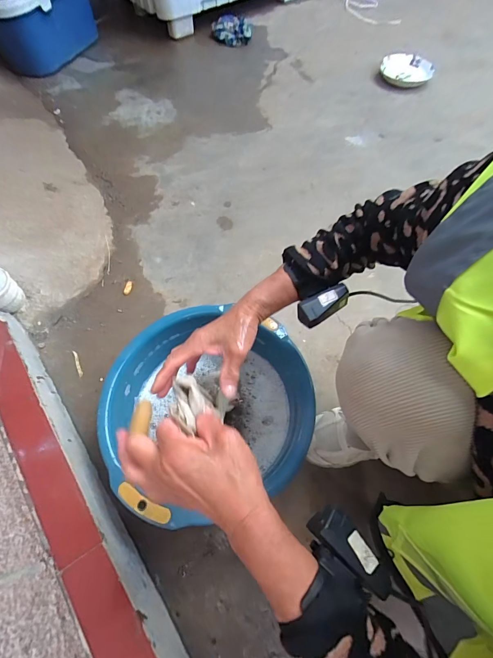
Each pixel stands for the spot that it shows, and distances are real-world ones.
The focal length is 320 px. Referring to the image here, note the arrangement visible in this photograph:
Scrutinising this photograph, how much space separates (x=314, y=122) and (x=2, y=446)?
3.921 ft

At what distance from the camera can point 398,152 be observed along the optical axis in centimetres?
99.2

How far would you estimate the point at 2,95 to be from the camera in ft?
3.696

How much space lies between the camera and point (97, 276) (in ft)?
2.551

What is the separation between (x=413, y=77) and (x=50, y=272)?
1.365 meters

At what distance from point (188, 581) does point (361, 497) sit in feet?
1.037

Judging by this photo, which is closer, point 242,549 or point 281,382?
point 242,549

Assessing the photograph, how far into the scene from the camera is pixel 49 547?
1.392 feet

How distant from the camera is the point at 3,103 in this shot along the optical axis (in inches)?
43.39

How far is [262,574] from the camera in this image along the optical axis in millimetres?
238

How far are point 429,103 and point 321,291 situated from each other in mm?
1147

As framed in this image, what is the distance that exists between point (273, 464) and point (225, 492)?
28.5 cm

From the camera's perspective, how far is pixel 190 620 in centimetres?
48.5

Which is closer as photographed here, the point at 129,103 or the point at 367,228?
the point at 367,228

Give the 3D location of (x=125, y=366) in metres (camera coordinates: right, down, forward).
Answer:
(-0.203, 0.064, 0.546)

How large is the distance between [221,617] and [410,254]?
57.5cm

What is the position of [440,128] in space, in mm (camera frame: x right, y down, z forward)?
(634, -654, 1060)

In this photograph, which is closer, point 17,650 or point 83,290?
point 17,650

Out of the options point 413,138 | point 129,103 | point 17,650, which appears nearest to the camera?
point 17,650

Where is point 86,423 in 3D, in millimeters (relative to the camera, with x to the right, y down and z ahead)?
(-305, 179, 616)

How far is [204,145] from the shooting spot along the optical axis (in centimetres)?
102.5

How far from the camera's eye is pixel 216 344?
396 mm

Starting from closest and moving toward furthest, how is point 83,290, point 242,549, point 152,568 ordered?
point 242,549, point 152,568, point 83,290
